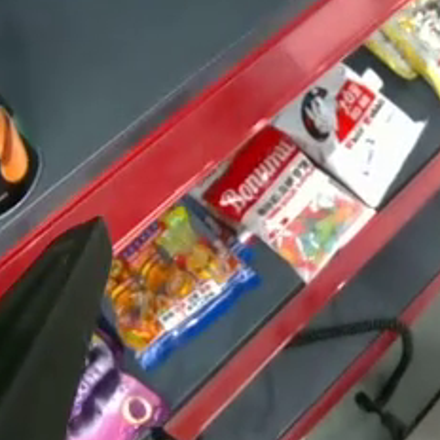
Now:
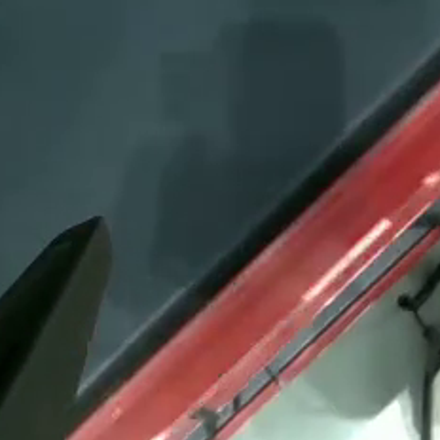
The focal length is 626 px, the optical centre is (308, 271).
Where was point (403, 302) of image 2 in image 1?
[364, 403]
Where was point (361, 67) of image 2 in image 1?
out of view
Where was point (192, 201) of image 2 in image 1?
[206, 28]
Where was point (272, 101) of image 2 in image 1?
out of view
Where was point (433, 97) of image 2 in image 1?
out of view
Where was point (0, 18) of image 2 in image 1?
out of view
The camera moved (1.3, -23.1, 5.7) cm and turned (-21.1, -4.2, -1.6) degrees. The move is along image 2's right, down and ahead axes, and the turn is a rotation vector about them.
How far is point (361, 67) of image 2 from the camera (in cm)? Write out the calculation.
Same point in image 1: out of view, so can't triangulate
Depth ≈ 21.8 cm
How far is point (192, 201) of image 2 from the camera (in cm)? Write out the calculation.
Same point in image 1: (206, 28)
Lens distortion: small
With the camera's turn undone = (206, 28) rotated by (21.1, 4.2, 1.6) degrees = (245, -297)
Parallax in y = -297 - 201 = -498 px
Pixels from centre = -297 - 271 = -568 px
Depth = (focal length · move down - pixels from centre · move ahead) / parallax = (626 · (-23.1) - (-568) · 5.7) / (-498) = (-14460.6 - (-3237.6)) / (-498) = -11223 / (-498) = 22.5 cm
